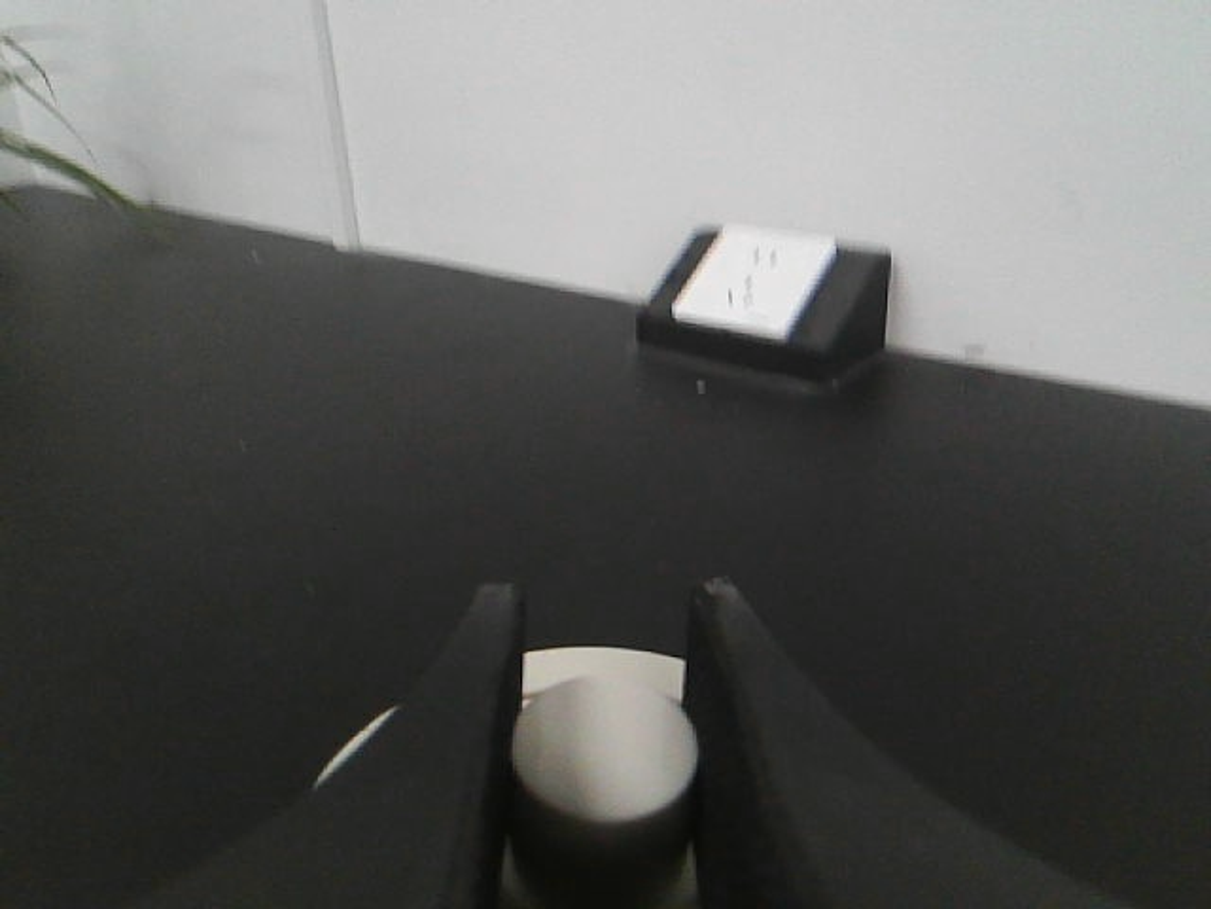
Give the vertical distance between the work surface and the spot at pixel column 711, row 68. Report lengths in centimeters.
17.6
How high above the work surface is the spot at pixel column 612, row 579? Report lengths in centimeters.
0.0
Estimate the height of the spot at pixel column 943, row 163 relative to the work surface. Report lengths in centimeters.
12.3
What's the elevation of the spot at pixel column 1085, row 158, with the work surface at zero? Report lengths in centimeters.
13.1
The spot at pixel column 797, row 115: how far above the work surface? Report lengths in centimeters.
14.7
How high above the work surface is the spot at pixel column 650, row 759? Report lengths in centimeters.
15.4
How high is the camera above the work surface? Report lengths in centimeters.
22.9
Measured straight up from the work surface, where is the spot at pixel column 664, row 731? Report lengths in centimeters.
15.5
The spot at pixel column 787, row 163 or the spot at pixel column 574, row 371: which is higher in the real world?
spot at pixel column 787, row 163
